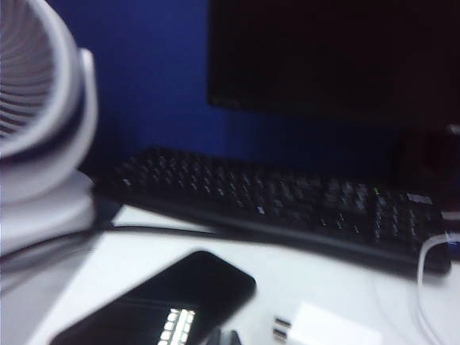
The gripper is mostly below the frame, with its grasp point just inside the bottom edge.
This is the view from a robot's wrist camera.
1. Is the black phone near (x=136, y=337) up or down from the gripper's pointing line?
Down.
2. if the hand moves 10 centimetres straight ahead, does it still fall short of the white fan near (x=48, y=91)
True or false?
True.
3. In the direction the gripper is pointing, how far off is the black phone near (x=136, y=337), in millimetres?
~124 millimetres.
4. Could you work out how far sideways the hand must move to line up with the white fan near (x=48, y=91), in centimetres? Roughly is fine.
Left by 21 centimetres.
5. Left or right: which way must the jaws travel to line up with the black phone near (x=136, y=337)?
Left.
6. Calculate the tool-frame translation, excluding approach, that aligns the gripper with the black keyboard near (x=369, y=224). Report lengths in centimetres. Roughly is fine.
Right by 13 centimetres; down by 16 centimetres.
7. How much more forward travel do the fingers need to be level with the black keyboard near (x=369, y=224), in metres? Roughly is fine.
~0.29 metres.
